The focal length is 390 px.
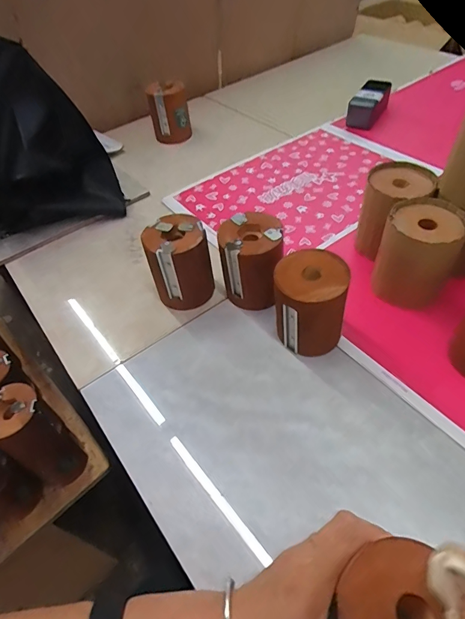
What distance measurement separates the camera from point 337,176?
0.717 meters

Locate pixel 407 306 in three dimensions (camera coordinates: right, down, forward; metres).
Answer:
(0.213, -0.004, 0.480)

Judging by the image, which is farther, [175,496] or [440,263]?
[440,263]

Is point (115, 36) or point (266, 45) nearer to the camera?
point (115, 36)

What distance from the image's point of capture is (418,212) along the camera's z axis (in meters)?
0.464

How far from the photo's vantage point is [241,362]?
462mm

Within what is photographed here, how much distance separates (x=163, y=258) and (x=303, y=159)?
1.448ft

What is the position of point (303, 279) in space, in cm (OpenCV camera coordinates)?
(7.4, -3.2, 41.3)

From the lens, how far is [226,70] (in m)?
1.070

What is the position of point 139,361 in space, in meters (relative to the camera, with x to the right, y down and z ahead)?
(-0.114, 0.064, 0.481)

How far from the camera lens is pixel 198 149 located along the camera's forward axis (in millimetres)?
834

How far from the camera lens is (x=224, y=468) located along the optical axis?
382mm

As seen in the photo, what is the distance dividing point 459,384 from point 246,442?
24.1cm

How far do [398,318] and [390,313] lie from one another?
11 millimetres

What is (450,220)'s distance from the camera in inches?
17.69

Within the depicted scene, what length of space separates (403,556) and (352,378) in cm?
21.7

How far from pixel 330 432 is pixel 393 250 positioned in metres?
0.218

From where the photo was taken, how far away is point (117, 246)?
638 millimetres

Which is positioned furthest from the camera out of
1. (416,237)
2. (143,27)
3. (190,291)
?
(143,27)

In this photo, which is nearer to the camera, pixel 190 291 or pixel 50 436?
pixel 190 291

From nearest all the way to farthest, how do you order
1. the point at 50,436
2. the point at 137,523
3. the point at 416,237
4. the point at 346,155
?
the point at 416,237 < the point at 50,436 < the point at 346,155 < the point at 137,523

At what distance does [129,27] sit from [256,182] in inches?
18.67

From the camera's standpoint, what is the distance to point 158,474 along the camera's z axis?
386 millimetres
